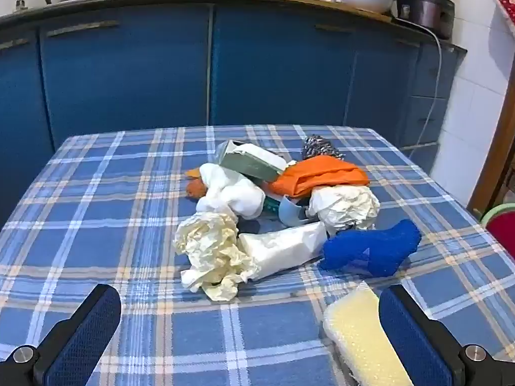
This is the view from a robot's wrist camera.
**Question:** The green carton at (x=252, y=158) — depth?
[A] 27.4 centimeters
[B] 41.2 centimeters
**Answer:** [A] 27.4 centimeters

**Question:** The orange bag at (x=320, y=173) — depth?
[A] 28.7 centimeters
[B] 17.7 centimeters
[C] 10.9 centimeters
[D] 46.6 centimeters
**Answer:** [A] 28.7 centimeters

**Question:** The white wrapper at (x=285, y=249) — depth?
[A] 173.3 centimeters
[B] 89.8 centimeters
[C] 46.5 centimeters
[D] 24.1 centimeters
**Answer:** [D] 24.1 centimeters

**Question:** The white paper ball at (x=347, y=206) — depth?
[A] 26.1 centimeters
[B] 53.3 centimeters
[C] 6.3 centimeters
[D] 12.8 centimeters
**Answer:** [A] 26.1 centimeters

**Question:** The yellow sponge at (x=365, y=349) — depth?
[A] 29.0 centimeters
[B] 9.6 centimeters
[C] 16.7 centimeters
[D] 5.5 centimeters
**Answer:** [C] 16.7 centimeters

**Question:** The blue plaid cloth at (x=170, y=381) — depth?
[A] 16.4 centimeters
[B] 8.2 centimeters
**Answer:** [A] 16.4 centimeters

